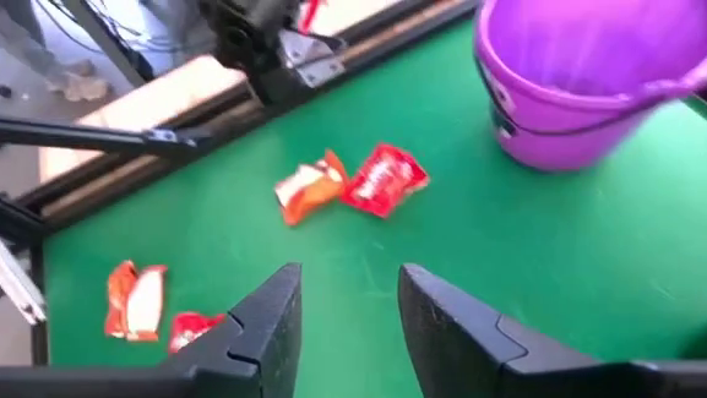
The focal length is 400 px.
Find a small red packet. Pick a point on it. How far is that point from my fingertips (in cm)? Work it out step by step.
Where the fingertips would meet: pixel (361, 285), depth ≈ 10.9 cm
Small red packet: pixel (391, 176), depth ≈ 41.3 cm
Forward = object depth − fingertip depth = 41.3 − 10.9 = 30.4 cm
Right of the fingertips ≈ 6.0 cm
Down from the fingertips ≈ -6.1 cm
Straight-line distance = √(forward² + right² + down²) = √(30.4² + 6.0² + (-6.1)²) = 31.6 cm
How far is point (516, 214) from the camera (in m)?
0.378
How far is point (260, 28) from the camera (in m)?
0.389
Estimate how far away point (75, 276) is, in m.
0.468
